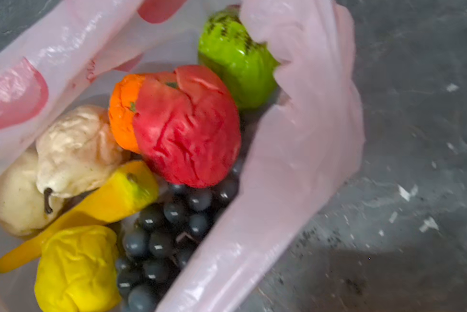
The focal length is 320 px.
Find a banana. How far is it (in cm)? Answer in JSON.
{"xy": [118, 199], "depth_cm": 25.1}
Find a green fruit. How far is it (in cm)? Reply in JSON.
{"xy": [237, 58], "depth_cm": 20.6}
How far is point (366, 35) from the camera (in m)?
0.249
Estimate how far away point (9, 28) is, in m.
0.392
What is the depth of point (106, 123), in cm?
26.6
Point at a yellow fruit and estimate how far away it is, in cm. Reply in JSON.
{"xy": [76, 273], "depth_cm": 24.1}
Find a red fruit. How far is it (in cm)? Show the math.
Location: (187, 134)
Edges: (136, 140), (238, 115)
Span in pixels = √((238 − 136)² + (140 − 115)²) = 105 px
True span ≈ 6.1 cm
Depth = focal length × true span ÷ span in pixels = 320 × 6.1 ÷ 105 = 18.6 cm
